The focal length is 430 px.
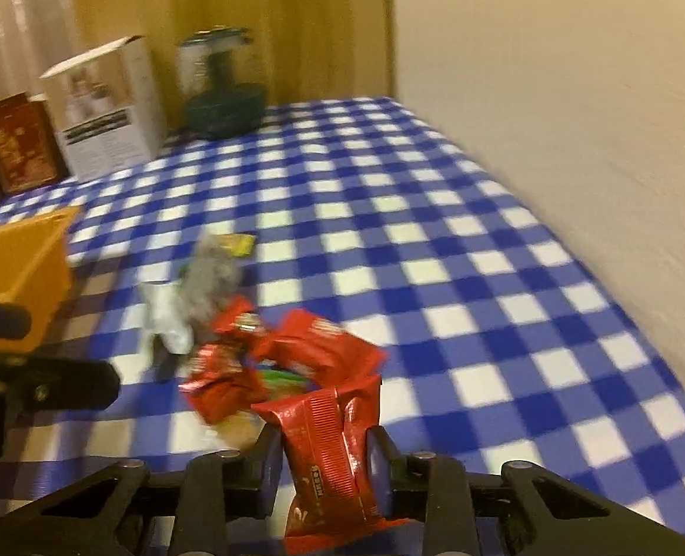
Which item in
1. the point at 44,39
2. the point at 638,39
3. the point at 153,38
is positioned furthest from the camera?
the point at 44,39

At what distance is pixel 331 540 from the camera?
13.0cm

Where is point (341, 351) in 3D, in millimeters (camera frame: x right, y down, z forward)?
(0, 41, 244)

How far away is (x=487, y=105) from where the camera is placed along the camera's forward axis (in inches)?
17.42

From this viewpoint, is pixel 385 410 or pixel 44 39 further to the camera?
pixel 44 39

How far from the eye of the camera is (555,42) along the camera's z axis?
0.298m

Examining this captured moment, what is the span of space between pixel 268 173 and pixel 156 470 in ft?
1.217

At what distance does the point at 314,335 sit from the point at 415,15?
544 millimetres

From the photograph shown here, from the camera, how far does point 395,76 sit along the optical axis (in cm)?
71.7

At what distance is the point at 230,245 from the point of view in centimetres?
36.4

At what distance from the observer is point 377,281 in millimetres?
322

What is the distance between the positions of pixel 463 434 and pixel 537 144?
0.283 metres

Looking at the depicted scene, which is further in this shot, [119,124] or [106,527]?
[119,124]

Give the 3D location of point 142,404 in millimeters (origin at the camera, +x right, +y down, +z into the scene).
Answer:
(-123, 75, 242)

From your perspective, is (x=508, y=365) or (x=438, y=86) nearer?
(x=508, y=365)

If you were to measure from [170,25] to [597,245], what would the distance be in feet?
2.182

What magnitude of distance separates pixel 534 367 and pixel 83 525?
0.251 m

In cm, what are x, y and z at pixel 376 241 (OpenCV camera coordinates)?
(2.8, -3.0, 36.5)

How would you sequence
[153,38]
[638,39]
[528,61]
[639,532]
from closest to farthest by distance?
[639,532], [638,39], [528,61], [153,38]

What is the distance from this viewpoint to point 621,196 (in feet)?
0.887

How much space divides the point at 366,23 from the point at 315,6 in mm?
90

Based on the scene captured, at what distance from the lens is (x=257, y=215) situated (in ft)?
1.368

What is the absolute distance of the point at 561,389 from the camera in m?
0.231
